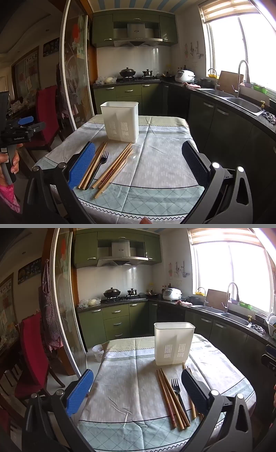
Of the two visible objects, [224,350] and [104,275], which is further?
[104,275]

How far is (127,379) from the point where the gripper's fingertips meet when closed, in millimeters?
248

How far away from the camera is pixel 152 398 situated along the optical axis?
27.8 cm

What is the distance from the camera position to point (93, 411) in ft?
0.78

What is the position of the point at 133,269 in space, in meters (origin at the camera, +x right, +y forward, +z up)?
(-0.093, 1.997, 1.608)

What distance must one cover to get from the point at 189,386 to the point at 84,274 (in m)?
2.35

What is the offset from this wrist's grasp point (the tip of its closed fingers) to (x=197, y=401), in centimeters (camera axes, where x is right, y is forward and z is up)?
(4.9, -6.6, -1.4)

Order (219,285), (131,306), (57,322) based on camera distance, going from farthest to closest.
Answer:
(131,306) → (219,285) → (57,322)

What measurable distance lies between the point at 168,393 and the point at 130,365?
19.8 cm

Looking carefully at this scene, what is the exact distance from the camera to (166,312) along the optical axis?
1.52 meters

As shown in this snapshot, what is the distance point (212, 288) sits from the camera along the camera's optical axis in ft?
3.98

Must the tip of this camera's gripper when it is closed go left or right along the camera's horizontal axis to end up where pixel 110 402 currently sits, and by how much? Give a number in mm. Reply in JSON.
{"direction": "left", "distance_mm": 80}

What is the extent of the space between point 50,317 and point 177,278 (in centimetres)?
212.5

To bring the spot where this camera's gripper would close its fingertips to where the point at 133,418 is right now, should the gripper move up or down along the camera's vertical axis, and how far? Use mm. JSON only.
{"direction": "down", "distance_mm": 168}

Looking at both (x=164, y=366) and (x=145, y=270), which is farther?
(x=145, y=270)

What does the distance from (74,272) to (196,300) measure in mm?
2196

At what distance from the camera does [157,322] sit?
5.901 feet

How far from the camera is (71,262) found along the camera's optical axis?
3.848ft

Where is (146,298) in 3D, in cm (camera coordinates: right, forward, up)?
(17.5, 191.8, 81.2)

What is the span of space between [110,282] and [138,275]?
26.91 inches

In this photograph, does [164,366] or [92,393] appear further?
[164,366]

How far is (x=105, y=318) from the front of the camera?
1.70 meters

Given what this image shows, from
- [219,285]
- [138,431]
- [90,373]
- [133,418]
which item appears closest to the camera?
[90,373]

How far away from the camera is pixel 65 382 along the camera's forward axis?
3.770 feet

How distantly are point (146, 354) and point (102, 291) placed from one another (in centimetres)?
197.8

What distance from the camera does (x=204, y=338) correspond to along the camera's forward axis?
0.58 meters

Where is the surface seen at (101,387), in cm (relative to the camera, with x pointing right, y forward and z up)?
(-12.1, 32.0, -15.7)
